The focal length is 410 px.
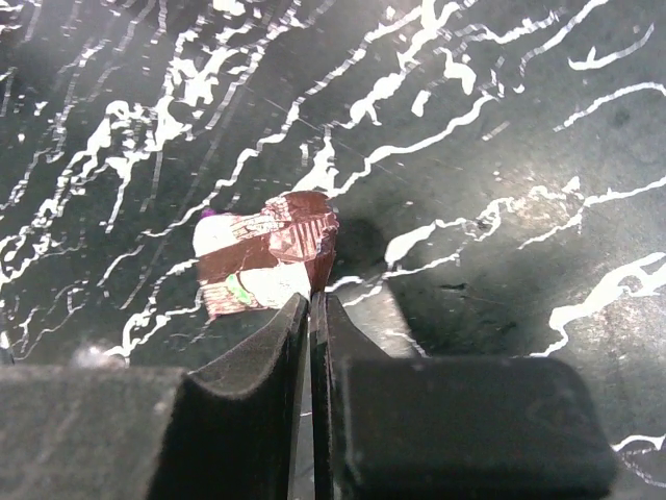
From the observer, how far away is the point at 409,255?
7.38 inches

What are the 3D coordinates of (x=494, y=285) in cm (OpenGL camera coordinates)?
(6.7, -1.3, -17.1)

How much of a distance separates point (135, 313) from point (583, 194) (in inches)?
10.35

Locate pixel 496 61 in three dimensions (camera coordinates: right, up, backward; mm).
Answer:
(69, 81, -171)

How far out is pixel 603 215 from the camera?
0.154 m

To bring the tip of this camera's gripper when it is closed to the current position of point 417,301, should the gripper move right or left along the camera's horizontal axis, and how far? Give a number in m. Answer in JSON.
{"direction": "right", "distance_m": 0.046}

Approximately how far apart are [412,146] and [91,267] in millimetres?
244

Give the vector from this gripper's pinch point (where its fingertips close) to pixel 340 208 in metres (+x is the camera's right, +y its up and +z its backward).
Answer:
(0.012, 0.039, -0.054)

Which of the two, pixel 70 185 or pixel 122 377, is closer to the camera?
pixel 122 377

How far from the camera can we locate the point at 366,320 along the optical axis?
0.197m

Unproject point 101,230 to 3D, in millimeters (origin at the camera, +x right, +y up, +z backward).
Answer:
(-165, 16, -289)

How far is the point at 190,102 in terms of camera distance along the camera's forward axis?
25.1cm

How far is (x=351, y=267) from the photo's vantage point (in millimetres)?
201

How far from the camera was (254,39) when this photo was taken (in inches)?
9.02

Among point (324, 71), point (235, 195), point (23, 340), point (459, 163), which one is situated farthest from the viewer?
point (23, 340)

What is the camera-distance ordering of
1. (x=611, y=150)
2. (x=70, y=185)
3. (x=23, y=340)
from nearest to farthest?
(x=611, y=150) < (x=70, y=185) < (x=23, y=340)

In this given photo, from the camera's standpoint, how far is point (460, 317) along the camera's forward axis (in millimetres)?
177

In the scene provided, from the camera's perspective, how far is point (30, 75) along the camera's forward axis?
333mm

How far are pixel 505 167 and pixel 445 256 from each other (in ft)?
0.146

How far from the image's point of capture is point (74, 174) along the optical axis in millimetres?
304

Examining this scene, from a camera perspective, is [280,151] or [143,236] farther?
[143,236]

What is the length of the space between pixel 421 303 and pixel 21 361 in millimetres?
340

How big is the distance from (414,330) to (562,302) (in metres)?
0.061

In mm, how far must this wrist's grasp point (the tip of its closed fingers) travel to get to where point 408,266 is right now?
58

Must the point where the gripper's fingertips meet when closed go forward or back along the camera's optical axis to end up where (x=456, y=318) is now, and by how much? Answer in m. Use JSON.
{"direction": "forward", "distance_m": 0.028}

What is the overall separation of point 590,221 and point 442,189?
2.31 inches

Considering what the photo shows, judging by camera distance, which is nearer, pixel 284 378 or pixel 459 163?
pixel 284 378
